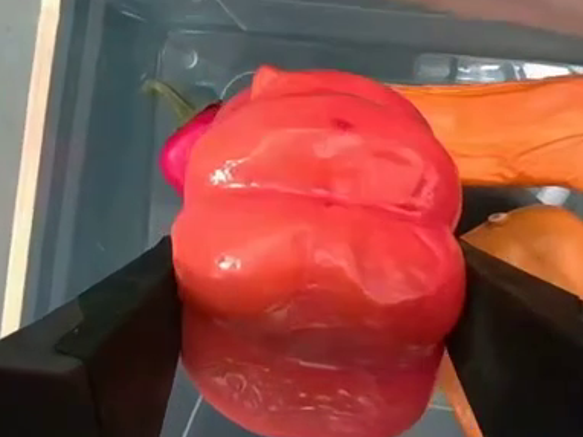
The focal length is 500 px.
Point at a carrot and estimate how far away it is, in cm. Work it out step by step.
Position in the image: (568, 133)
Edge pixels: (566, 76), (573, 189)
Span in the image = sqrt((573 - 566)**2 + (189 - 76)**2) = 113 px
True span ~ 3.4 cm
Depth = focal length * true span / span in the image = 500 * 3.4 / 113 = 15.0 cm
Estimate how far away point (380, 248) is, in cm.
8.4
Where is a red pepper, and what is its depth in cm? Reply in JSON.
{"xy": [318, 251], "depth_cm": 8.1}
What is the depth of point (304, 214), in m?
0.09
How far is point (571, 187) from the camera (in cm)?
14.9
